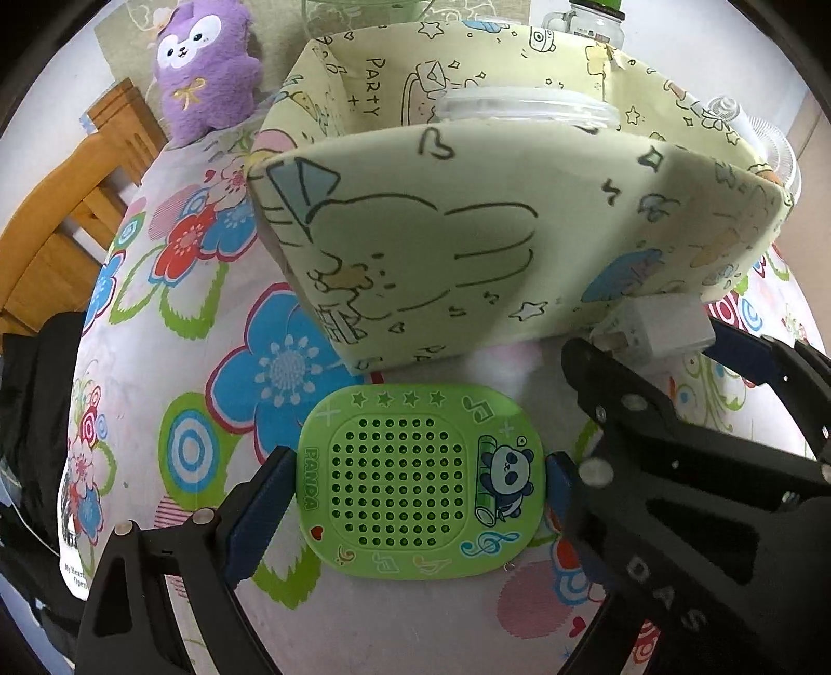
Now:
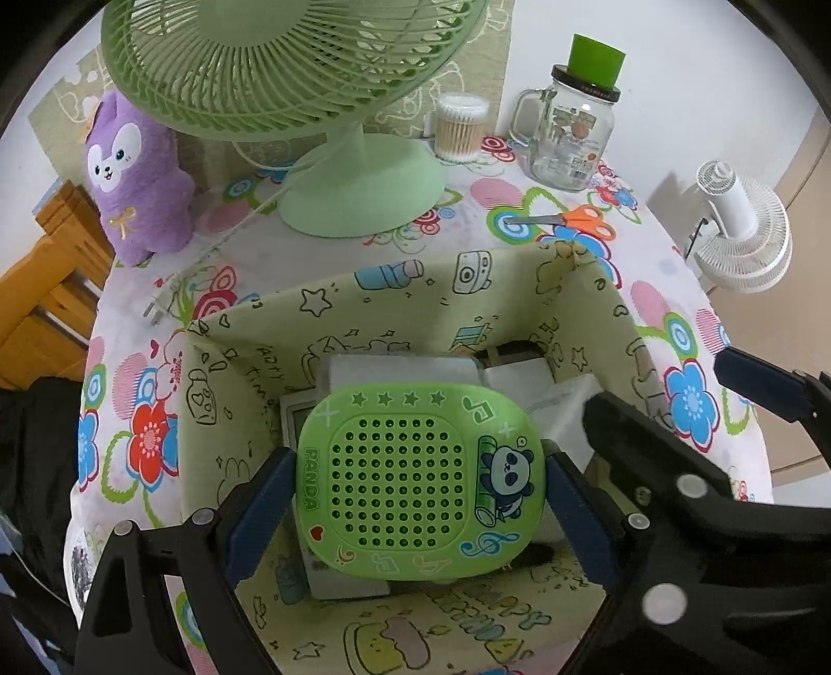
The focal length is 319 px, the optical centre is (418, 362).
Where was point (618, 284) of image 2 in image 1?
hidden
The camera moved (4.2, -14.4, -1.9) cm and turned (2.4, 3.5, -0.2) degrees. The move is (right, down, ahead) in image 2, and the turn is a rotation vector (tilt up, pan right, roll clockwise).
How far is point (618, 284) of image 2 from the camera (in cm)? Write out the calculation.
In image 1: hidden, so can't triangulate
Estimated depth ≈ 24.3 cm
